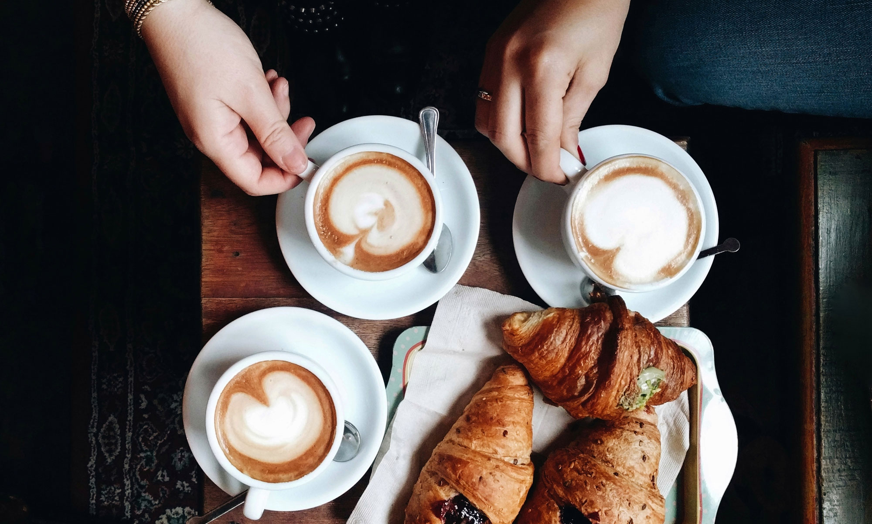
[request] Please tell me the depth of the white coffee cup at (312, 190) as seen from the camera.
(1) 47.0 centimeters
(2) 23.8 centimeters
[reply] 1
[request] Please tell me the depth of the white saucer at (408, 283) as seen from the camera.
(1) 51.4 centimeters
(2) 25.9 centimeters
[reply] 1
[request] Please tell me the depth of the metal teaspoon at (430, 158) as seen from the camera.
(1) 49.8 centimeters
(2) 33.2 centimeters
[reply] 1
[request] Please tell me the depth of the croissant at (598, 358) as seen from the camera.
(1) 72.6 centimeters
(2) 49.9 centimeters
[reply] 2
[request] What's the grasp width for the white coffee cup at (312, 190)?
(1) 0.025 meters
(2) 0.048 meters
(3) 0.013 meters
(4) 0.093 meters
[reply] 4
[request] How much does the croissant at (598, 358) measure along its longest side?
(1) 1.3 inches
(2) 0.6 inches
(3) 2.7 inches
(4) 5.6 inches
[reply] 4
